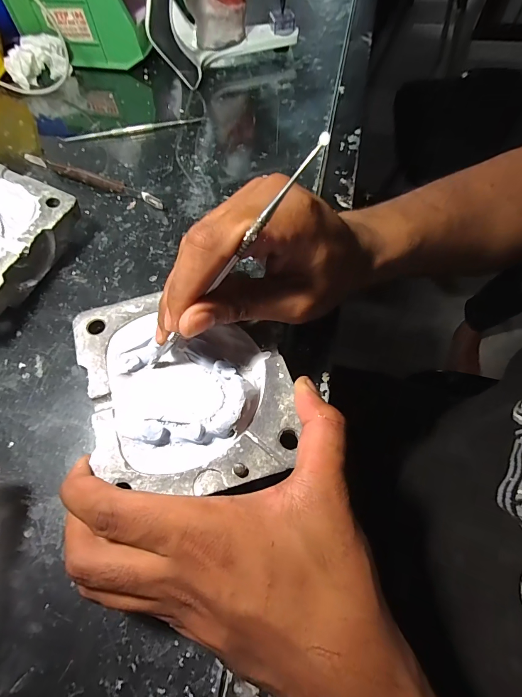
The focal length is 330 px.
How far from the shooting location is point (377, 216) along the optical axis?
0.760 feet

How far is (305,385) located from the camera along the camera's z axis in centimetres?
17.8

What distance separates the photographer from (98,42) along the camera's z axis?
1.398 ft

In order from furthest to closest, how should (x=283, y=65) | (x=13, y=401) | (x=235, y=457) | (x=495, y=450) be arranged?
1. (x=283, y=65)
2. (x=495, y=450)
3. (x=13, y=401)
4. (x=235, y=457)

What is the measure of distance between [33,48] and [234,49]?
244 millimetres

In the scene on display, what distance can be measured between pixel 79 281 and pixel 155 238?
0.249 ft

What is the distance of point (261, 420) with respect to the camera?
0.574ft

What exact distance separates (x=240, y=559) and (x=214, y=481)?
4.3cm

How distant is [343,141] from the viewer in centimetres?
36.5

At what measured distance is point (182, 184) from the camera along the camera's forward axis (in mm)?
334

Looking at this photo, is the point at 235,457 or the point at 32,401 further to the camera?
the point at 32,401

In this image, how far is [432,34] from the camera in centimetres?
210.1

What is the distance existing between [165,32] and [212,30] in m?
0.075

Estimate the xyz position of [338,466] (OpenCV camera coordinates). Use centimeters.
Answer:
(3.5, 5.5, 15.4)

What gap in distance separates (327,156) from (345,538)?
13.70 inches

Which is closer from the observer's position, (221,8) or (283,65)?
(221,8)

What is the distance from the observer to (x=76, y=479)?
0.483ft

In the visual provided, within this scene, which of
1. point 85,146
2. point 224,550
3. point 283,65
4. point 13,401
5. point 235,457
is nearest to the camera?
point 224,550

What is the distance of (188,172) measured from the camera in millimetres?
344

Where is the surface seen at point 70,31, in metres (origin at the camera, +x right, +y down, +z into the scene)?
(-0.239, -0.393, 0.420)

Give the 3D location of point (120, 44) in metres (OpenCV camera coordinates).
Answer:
(-0.177, -0.377, 0.423)

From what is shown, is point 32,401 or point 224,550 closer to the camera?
point 224,550

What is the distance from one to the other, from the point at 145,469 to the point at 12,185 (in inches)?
10.16
